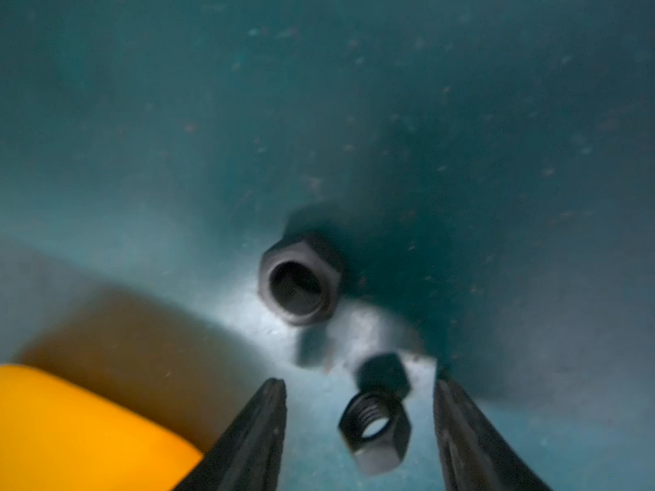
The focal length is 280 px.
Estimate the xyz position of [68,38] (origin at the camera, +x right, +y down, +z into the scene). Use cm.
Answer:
(-8.3, -6.2, 9.5)

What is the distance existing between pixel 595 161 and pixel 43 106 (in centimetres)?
17.5

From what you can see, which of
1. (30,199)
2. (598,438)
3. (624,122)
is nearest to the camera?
(624,122)

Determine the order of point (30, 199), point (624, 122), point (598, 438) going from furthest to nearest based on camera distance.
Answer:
1. point (30, 199)
2. point (598, 438)
3. point (624, 122)

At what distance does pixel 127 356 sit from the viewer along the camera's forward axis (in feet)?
0.43

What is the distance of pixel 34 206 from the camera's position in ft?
0.39

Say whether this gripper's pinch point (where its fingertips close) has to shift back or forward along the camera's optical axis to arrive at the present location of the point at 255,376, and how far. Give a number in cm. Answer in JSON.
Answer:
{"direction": "forward", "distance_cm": 2.0}

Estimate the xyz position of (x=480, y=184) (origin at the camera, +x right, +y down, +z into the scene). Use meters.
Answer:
(0.043, -0.016, 0.074)

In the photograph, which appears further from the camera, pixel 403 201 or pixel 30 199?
pixel 30 199

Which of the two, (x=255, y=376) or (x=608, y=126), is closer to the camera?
(x=608, y=126)

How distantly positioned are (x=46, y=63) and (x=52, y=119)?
17 millimetres

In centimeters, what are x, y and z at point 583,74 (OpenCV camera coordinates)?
(6.2, -3.9, 6.1)

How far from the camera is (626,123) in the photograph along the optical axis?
0.06m

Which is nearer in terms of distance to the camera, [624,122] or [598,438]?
[624,122]

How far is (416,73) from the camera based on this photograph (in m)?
0.07

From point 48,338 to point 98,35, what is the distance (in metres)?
0.13

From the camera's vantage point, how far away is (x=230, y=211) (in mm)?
97

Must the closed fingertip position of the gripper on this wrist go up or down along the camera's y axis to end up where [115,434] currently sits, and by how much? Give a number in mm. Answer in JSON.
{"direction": "down", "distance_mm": 22}

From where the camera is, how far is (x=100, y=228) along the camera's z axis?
11.4 centimetres

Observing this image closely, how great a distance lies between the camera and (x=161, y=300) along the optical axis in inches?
4.60

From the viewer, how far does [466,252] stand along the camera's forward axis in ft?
0.26

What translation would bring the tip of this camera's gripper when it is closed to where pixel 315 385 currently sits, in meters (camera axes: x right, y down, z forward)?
(-0.013, 0.002, 0.014)

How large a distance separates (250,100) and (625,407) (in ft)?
0.48

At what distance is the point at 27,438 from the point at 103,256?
0.06 meters

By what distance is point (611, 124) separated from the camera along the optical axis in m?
0.06

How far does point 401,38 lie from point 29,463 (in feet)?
0.56

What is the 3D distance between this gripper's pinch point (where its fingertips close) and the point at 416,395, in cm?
2.5
